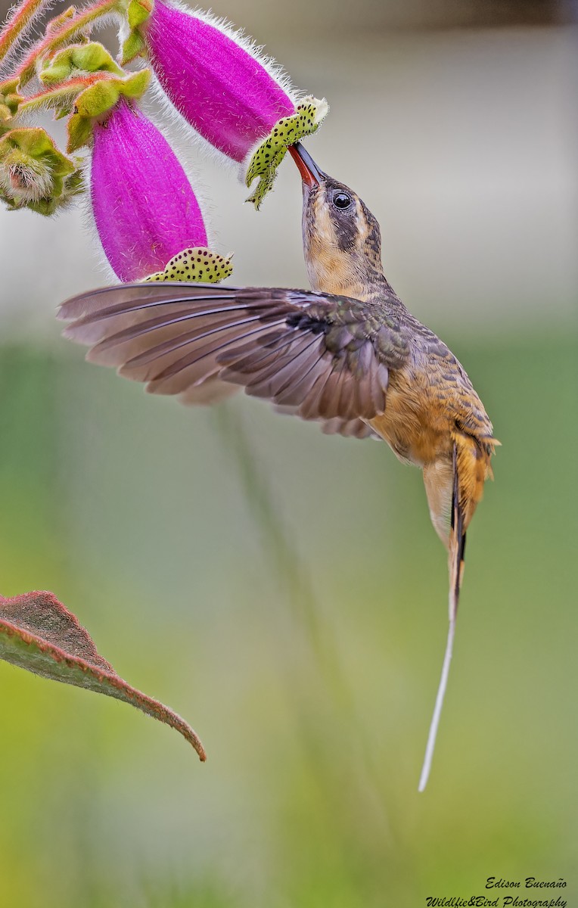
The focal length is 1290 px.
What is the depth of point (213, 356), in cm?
22.4
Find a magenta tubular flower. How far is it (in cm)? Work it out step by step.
Pixel: (141, 198)
Endpoints: (114, 107), (167, 278)
Size in the image = √((167 - 114)² + (278 - 107)²) = 179 px
Real size ≈ 3.1 cm
Distance = focal length × real size / size in the image = 1290 × 3.1 / 179 = 22.3 cm
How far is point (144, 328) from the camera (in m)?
0.208
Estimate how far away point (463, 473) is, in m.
0.247
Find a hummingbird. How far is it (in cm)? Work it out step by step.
Pixel: (312, 360)
Endpoints: (104, 287), (489, 474)
Size in the image = √((489 - 104)² + (474 - 287)²) = 428 px
Real size ≈ 7.9 cm
Distance = focal length × real size / size in the image = 1290 × 7.9 / 428 = 23.8 cm
